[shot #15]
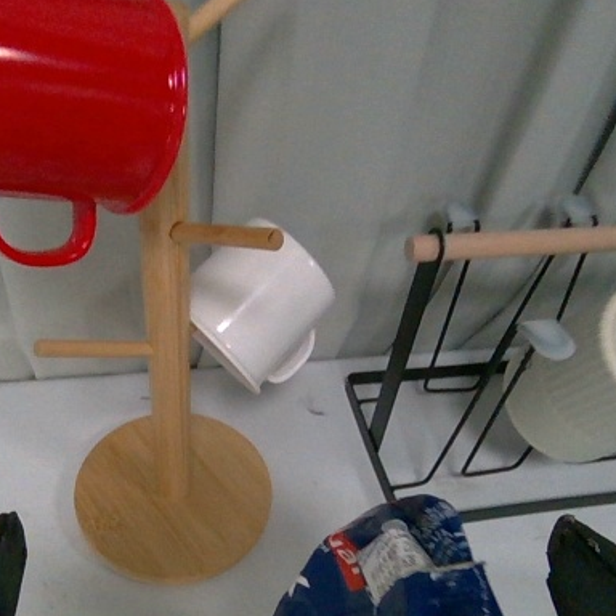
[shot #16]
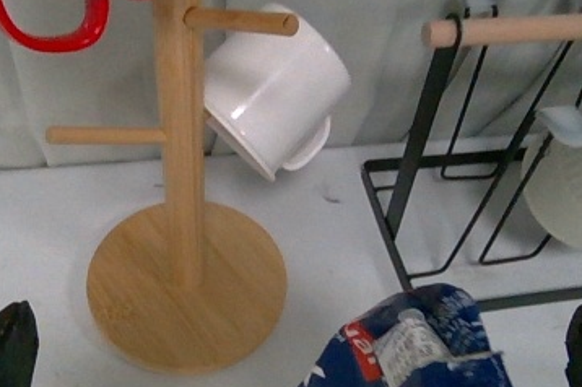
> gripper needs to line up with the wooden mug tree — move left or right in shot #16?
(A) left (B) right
A
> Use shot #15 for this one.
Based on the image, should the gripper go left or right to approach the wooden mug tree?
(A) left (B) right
A
